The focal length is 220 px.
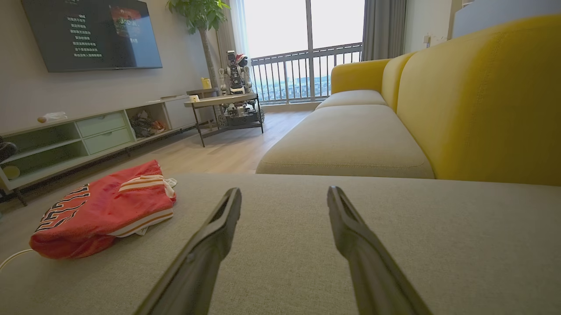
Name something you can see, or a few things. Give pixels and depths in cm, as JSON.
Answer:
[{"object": "coffee table", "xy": [225, 99], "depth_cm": 216.5}, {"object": "jersey", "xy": [101, 210], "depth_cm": 35.5}]

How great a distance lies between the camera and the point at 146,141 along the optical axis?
7.500 feet

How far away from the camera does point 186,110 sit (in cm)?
276.7

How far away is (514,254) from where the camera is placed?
235mm

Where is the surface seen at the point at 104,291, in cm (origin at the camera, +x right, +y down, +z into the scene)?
(-22.6, 15.0, 26.8)

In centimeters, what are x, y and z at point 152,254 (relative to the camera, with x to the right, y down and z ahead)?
(-18.8, 11.7, 31.4)

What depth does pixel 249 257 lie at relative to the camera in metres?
0.283

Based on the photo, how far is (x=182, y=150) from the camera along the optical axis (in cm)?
229.7

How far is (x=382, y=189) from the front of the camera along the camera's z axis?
0.402 meters

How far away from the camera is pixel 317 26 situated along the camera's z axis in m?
3.402

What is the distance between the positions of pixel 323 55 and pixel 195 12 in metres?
1.990

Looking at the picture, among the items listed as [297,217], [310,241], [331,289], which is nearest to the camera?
[331,289]

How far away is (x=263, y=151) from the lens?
76.51 inches

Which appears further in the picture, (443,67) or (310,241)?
(443,67)

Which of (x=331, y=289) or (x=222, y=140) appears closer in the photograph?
(x=331, y=289)

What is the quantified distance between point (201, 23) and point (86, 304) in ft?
12.337

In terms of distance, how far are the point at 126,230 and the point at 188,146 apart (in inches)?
88.74

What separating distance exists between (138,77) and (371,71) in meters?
2.707
